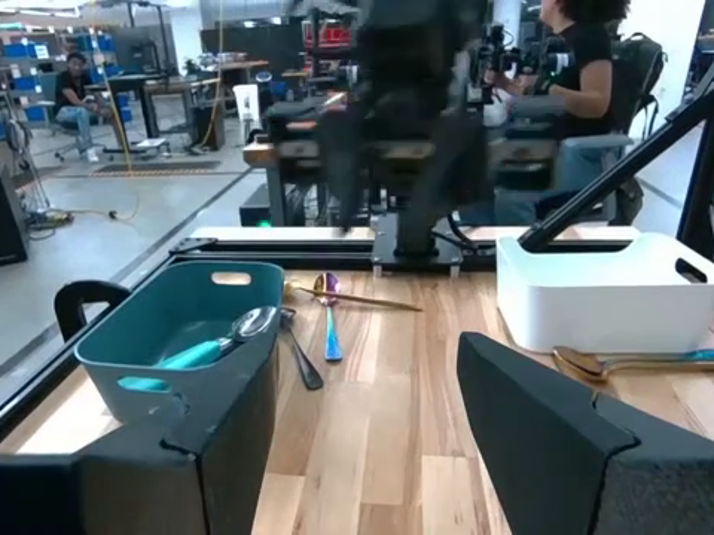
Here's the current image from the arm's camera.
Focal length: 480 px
Input: Robot self-check: advance 16 centimetres in gripper direction; still short of the black utensil at (313,379)? Yes or no?
Output: Yes.
Input: In camera terms, does the TCP go up or down to point at the black utensil at (313,379)?
Output: Down.
Input: The black utensil at (313,379), left of the hand or right of it?
Output: Left.
